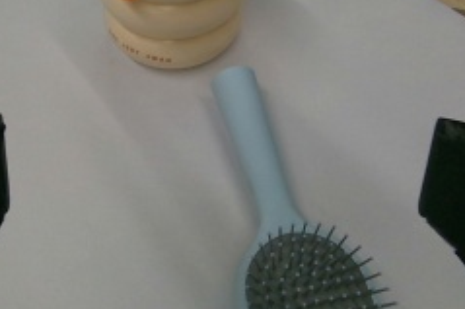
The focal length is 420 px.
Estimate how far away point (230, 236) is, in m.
0.243
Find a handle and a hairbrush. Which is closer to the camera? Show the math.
Handle: pixel (236, 90), depth ≈ 27.2 cm
Hairbrush: pixel (306, 284), depth ≈ 20.7 cm
Depths: 20.7 < 27.2
Closer to the camera: hairbrush
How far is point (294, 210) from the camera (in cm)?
23.5
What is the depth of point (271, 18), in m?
0.338
